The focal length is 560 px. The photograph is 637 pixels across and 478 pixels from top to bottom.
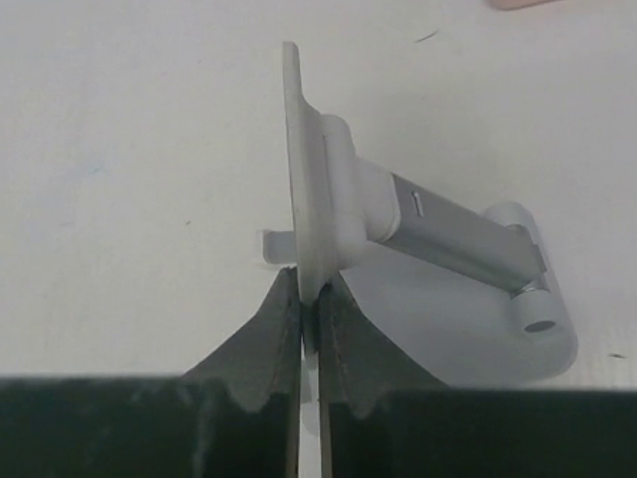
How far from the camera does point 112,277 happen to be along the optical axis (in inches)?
12.35

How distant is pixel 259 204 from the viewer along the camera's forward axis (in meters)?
0.296

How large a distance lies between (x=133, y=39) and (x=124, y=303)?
0.569 ft

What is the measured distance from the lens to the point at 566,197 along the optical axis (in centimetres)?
24.7

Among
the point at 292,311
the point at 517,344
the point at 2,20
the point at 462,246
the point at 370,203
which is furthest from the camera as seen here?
the point at 2,20

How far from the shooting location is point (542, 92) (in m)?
0.262

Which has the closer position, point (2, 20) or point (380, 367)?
point (380, 367)

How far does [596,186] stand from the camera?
9.60 inches

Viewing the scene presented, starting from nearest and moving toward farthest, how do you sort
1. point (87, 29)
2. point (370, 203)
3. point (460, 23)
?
point (370, 203) < point (460, 23) < point (87, 29)

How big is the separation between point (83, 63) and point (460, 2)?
24.5 centimetres

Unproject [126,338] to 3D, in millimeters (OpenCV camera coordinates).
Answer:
(-103, 53, 301)

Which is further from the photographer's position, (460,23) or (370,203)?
(460,23)

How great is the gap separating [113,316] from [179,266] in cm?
4.7

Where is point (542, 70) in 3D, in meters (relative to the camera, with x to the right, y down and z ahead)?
(0.108, -0.081, 0.264)

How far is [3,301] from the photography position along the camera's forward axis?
33.5cm

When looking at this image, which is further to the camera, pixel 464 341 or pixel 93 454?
pixel 464 341

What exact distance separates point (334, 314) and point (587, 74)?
0.213 meters

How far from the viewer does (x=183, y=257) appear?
30.2 centimetres

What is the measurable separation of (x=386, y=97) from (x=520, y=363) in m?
0.150

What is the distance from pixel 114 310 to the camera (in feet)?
1.009

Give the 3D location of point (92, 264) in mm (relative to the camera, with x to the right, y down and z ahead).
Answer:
(-130, 15, 321)

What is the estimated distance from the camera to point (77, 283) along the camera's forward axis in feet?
1.052

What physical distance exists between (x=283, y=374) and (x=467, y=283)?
147mm
